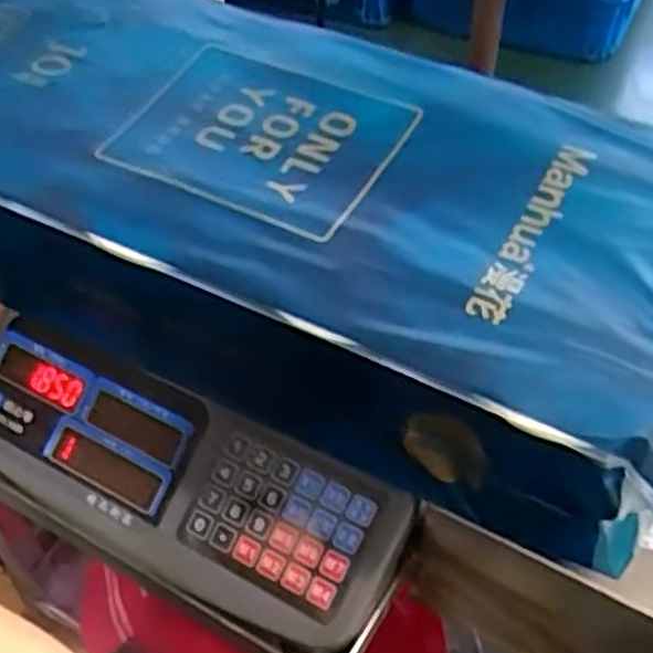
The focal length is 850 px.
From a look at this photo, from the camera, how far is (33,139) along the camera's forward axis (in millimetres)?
500

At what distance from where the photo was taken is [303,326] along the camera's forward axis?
16.39 inches

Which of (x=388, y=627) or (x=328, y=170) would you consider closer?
(x=328, y=170)

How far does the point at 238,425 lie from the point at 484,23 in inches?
18.93

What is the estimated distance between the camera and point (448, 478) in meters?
0.442

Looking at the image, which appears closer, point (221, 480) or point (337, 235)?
point (337, 235)

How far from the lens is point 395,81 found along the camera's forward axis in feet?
1.762

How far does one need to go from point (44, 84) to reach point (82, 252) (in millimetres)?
136

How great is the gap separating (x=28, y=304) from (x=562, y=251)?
12.97 inches

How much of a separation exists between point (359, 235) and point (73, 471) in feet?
0.861

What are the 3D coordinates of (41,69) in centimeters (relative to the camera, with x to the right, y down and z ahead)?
(-17.9, -15.9, 54.2)

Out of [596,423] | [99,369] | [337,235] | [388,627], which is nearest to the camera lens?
[596,423]

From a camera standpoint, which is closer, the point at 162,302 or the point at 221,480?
the point at 162,302

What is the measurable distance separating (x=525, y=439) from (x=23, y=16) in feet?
1.442

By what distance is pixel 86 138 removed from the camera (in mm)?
497

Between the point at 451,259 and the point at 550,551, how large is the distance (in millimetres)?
162

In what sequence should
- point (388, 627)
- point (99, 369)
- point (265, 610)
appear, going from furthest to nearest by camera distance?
point (388, 627) > point (99, 369) > point (265, 610)

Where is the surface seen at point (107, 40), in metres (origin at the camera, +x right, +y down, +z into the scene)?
(-0.142, -0.183, 0.567)

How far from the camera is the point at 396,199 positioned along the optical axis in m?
0.466

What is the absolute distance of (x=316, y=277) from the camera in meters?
0.433

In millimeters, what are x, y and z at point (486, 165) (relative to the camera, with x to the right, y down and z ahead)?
(86, -85, 481)

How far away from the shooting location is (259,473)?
52.3 centimetres

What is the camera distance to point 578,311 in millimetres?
418
